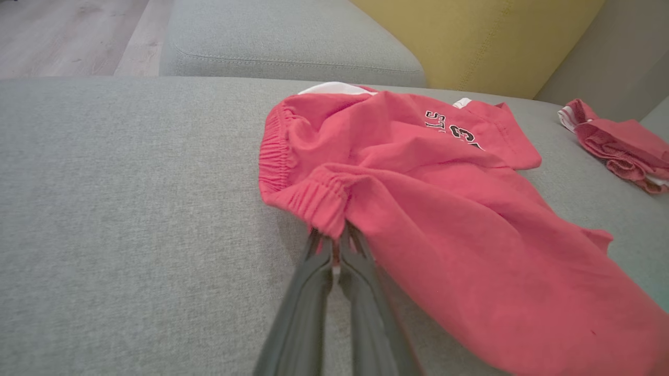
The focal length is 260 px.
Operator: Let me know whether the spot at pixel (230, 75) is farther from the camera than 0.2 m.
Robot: yes
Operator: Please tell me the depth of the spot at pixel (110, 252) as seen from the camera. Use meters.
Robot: 0.136 m
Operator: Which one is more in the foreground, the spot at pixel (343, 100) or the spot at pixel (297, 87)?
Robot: the spot at pixel (343, 100)
